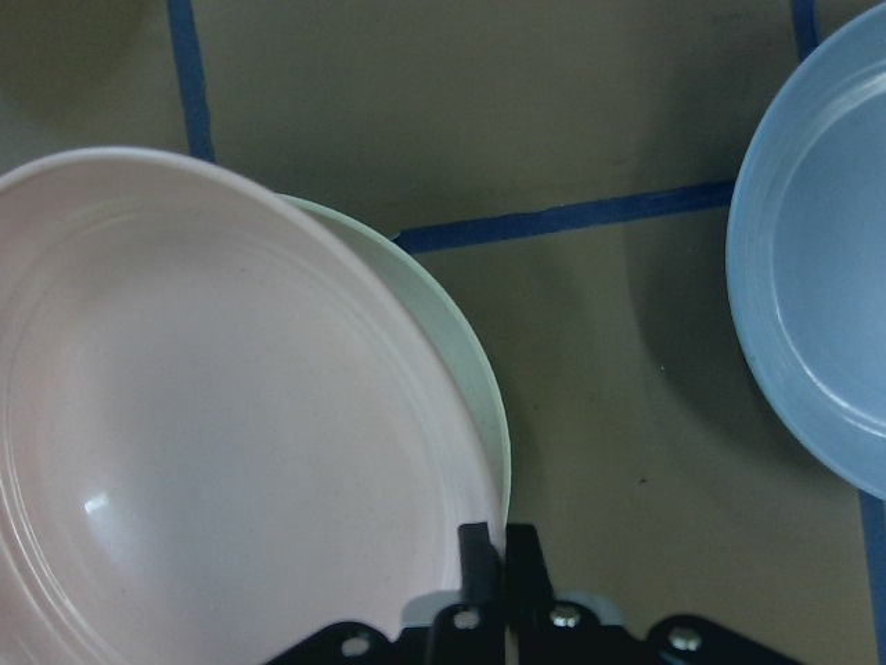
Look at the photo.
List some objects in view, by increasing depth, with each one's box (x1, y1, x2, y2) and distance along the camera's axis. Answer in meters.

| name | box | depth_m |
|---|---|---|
| light green bowl | [281, 194, 511, 518] | 0.228 |
| light blue bowl | [727, 6, 886, 497] | 0.251 |

